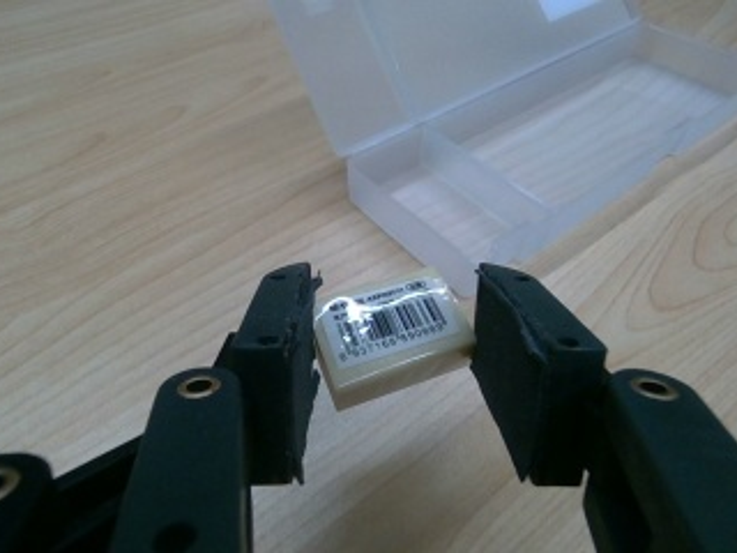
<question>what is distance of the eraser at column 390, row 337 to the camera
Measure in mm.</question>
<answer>94 mm</answer>
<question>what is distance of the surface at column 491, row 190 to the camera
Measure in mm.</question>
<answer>202 mm</answer>
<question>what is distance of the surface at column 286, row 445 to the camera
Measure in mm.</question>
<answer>77 mm</answer>
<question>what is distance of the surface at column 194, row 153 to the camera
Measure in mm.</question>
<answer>232 mm</answer>
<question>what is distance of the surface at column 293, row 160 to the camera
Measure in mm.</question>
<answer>230 mm</answer>
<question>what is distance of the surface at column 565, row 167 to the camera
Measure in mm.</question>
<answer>229 mm</answer>
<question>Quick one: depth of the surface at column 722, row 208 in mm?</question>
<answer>214 mm</answer>
